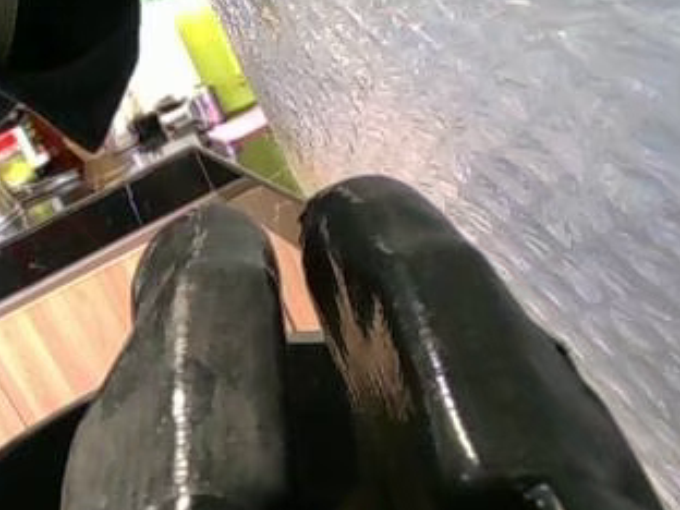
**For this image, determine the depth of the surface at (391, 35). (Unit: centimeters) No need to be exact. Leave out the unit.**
16

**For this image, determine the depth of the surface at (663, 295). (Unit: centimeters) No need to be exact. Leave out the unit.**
11

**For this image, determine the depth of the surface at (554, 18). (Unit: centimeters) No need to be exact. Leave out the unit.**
10

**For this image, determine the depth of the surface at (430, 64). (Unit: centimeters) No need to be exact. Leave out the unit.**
14

